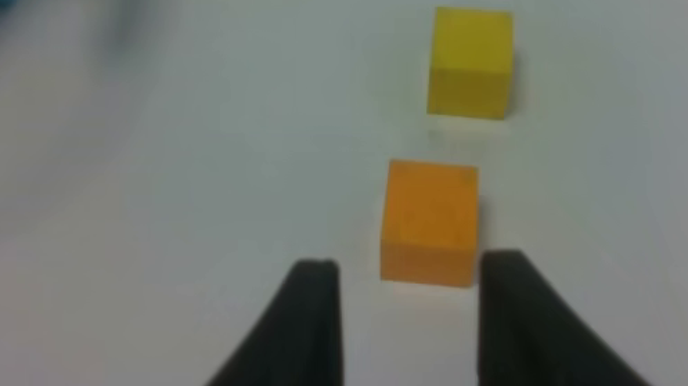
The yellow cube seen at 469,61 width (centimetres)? 4.0
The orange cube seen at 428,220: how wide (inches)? 1.6
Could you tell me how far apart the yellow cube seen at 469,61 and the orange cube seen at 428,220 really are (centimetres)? 9.0
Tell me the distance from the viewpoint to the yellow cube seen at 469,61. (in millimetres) 413
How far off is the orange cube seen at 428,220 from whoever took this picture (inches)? 14.3
